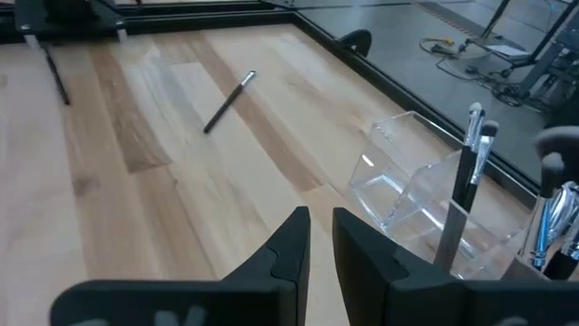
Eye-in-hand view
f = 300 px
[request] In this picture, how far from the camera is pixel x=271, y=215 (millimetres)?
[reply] 266 mm
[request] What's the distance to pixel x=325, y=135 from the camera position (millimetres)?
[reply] 358 mm
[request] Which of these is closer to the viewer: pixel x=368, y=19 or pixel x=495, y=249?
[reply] pixel x=495, y=249
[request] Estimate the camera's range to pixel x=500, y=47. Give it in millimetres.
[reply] 2911 mm
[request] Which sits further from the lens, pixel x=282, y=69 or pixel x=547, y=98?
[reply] pixel x=547, y=98
